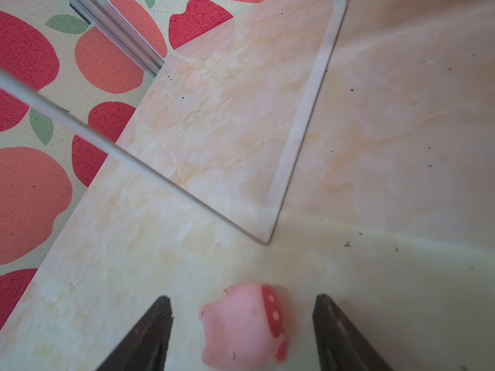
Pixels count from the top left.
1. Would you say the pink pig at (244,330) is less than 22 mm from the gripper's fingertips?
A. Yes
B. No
A
